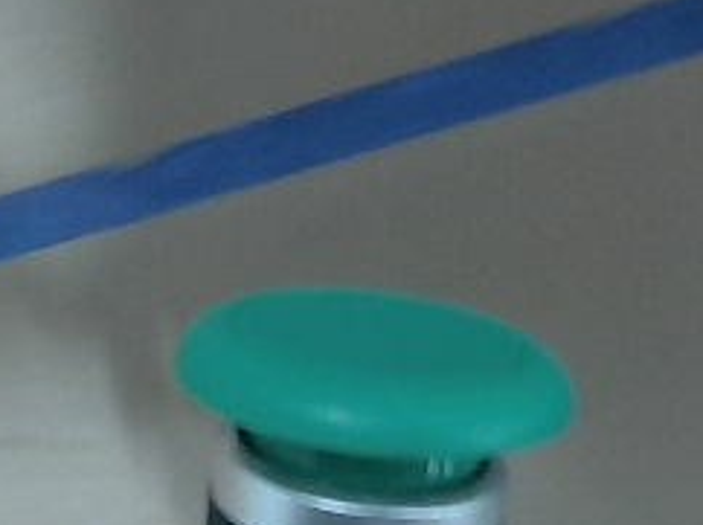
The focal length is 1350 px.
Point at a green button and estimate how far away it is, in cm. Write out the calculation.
Pixel: (402, 387)
Edges: (182, 351), (564, 427)
Size in the image = √((564 − 182)² + (427 − 351)²) = 389 px
True size ≈ 3.6 cm
Distance from the camera = focal length × true size / size in the image = 1350 × 3.6 / 389 = 12.5 cm
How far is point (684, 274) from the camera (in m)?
0.217
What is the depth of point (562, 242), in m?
0.215
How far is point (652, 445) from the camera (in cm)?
22.3
